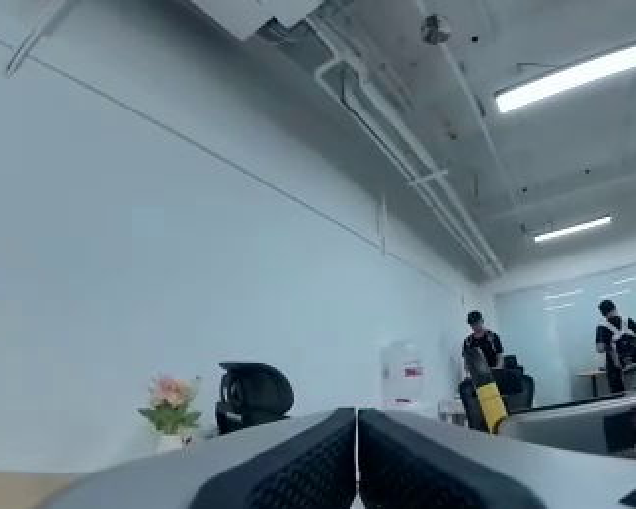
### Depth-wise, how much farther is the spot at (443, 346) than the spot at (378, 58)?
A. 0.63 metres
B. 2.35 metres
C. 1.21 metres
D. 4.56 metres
C

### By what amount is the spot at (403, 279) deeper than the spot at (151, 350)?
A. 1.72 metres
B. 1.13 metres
A

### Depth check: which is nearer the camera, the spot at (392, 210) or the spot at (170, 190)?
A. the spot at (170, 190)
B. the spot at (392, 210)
A

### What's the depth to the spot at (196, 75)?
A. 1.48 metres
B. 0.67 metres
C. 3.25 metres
A

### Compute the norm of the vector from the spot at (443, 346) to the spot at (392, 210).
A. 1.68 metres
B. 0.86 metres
A

